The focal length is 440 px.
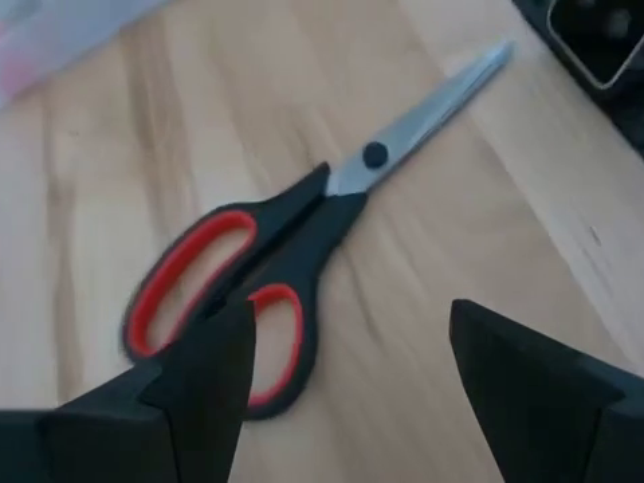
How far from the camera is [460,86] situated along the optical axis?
0.18 meters

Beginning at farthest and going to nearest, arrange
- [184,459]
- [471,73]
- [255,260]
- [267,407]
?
1. [471,73]
2. [255,260]
3. [267,407]
4. [184,459]

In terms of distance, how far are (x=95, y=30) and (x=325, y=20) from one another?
0.12 m

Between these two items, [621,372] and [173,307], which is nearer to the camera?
[621,372]

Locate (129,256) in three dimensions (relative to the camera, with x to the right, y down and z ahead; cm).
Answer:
(-7.9, 0.6, 17.7)

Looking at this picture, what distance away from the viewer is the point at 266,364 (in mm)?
149

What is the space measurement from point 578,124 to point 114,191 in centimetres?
19.4

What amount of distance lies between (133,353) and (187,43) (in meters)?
0.16

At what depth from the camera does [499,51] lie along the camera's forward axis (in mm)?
184

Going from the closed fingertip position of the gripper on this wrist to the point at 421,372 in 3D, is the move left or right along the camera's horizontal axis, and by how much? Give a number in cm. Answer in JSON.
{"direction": "right", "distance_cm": 2.4}

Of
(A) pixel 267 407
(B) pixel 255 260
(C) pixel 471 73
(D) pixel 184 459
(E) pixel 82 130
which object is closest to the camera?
(D) pixel 184 459

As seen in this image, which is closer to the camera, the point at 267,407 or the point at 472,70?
the point at 267,407

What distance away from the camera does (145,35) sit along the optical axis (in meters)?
0.23

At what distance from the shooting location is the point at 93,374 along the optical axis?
0.16m

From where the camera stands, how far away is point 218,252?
0.556 feet

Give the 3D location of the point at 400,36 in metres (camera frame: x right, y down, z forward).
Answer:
(0.036, -0.094, 0.200)

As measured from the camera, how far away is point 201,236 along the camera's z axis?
167 mm

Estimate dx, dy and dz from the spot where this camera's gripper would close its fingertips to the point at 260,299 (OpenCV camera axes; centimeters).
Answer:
(-3.0, 0.0, 4.2)

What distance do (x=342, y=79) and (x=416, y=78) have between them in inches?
1.28

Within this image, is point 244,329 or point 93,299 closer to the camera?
point 244,329

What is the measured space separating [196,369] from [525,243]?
12.4 centimetres

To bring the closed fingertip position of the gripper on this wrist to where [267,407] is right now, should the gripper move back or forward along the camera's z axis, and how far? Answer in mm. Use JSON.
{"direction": "forward", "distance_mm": 25}

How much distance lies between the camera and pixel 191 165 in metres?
0.19

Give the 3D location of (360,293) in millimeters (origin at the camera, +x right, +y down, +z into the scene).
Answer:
(13, 18, 154)

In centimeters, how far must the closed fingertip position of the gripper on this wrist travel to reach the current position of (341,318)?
4.3

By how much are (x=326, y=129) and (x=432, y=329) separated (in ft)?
0.31

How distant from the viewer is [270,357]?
5.89 inches
